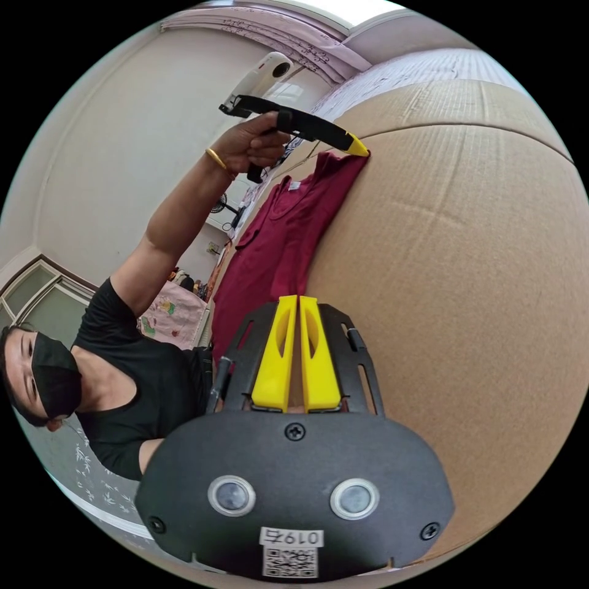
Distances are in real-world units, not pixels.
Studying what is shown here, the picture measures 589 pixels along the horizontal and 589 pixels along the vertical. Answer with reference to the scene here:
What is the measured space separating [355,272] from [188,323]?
218.26 inches

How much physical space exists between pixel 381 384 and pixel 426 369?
0.364ft

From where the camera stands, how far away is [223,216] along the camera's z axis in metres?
4.358

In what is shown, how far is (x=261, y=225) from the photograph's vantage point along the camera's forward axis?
1.483m

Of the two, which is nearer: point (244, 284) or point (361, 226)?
point (361, 226)

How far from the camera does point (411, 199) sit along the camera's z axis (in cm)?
39.8

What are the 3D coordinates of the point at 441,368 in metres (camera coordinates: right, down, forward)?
(0.289, 0.128, 0.249)

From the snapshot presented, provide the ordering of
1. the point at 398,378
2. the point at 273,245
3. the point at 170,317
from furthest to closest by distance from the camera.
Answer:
the point at 170,317 → the point at 273,245 → the point at 398,378

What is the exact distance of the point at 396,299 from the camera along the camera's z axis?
38.1 cm

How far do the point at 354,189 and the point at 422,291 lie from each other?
575 mm

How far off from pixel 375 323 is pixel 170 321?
579.4 centimetres

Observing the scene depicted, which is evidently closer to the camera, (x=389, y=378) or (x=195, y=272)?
(x=389, y=378)

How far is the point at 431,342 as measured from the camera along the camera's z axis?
284 mm

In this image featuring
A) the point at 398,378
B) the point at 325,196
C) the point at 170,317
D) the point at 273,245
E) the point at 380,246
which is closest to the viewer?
the point at 398,378

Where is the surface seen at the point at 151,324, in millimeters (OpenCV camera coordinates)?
(-4575, 650, 4229)

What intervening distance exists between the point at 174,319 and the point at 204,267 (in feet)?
6.950

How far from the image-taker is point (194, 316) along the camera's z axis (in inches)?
184.04

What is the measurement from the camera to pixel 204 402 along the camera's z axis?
4.605ft

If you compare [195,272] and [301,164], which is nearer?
[301,164]

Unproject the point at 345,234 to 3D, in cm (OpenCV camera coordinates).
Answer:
(19.2, -26.5, 60.7)

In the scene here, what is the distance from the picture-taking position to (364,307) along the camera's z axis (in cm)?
45.6

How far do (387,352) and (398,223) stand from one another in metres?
0.373

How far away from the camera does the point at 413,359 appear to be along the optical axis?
30.5 cm
